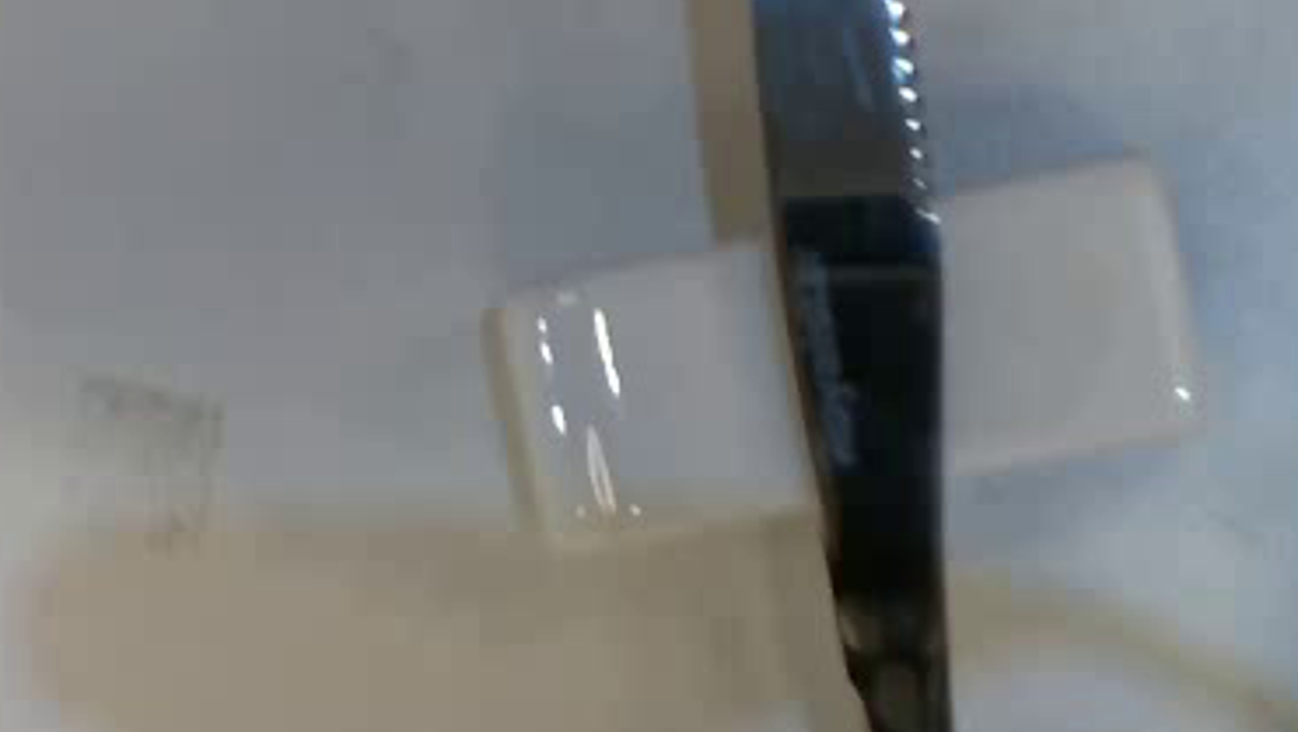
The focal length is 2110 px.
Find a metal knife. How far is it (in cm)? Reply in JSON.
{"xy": [865, 299], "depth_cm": 22.9}
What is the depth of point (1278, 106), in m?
0.240
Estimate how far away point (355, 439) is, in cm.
26.0
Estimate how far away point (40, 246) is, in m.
0.268
